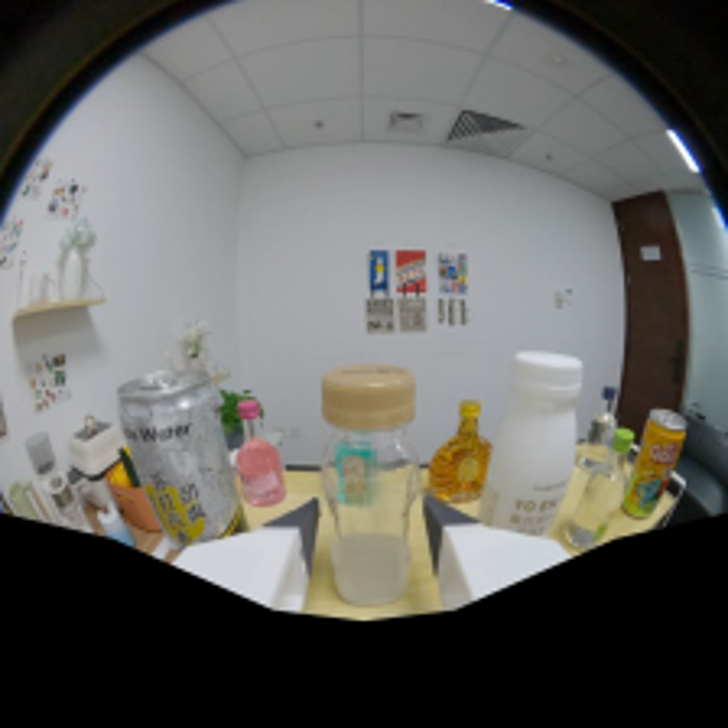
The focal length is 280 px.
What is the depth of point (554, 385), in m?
0.109
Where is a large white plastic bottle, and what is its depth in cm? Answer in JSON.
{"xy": [531, 463], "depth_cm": 11.4}
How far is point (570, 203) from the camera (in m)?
1.702
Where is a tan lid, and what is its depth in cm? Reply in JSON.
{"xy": [359, 394], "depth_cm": 10.1}
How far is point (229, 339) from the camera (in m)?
1.776
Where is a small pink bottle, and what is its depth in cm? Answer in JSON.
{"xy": [258, 459], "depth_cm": 22.5}
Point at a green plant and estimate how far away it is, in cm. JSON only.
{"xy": [229, 414], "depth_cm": 125.2}
